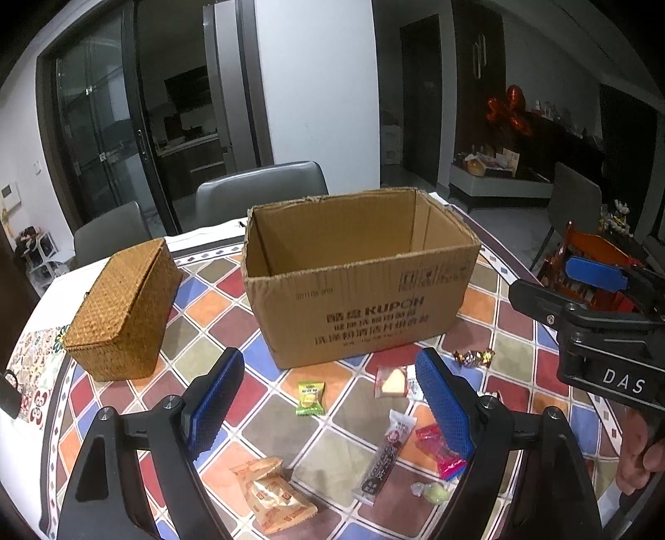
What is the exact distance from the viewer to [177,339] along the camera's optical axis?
1.125 feet

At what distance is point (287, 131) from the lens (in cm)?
113.0

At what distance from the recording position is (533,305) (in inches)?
3.96

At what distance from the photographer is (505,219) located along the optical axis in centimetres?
201.9

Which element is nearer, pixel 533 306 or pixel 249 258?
pixel 533 306

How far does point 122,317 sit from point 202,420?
298 mm

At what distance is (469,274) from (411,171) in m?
3.34

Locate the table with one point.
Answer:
(38, 420)

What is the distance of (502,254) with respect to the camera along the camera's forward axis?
0.44m

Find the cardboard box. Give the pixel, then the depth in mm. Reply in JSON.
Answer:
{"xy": [358, 308], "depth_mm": 240}

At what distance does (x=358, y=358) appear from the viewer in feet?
1.00

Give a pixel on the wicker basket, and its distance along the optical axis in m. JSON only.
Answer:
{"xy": [121, 308], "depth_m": 0.269}

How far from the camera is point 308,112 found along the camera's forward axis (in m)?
1.08

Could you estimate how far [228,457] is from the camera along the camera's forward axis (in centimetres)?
21.3

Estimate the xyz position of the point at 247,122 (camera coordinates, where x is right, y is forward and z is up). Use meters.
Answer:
(-0.444, 1.136, 0.864)

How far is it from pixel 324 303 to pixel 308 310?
0.65 inches

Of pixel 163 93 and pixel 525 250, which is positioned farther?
pixel 163 93

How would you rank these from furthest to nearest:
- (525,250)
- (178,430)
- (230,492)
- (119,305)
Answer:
1. (525,250)
2. (119,305)
3. (230,492)
4. (178,430)

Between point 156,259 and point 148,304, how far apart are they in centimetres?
8.6

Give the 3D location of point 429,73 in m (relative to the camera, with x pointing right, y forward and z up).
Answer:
(1.094, 1.945, 2.295)
